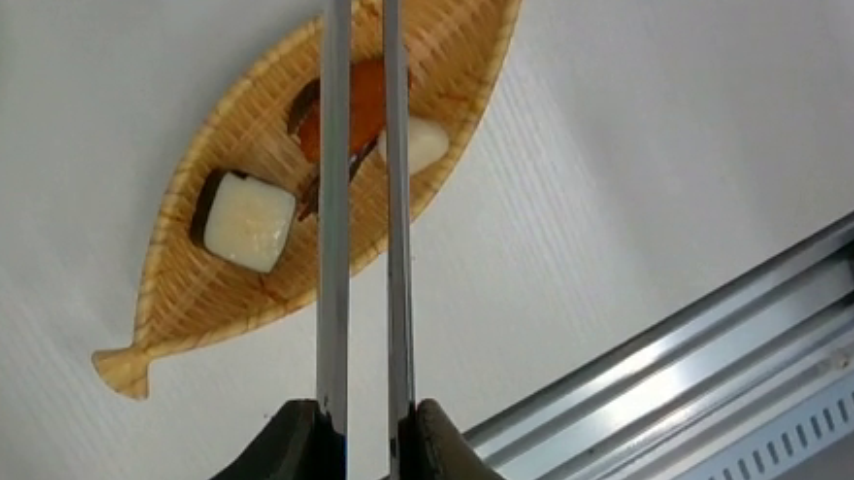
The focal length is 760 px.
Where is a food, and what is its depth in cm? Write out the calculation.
Location: (245, 228)
Edges: (204, 207), (287, 235)
Size in pixels = sqrt((287 - 204)^2 + (235 - 207)^2) = 88 px
Actual size: about 4.2 cm
Distance = focal length * actual size / size in pixels = 760 * 4.2 / 88 = 36.3 cm
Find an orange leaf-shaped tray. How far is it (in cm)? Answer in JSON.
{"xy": [198, 298], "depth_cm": 38.1}
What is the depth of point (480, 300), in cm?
43.2
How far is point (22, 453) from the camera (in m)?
0.411
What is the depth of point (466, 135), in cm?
37.4
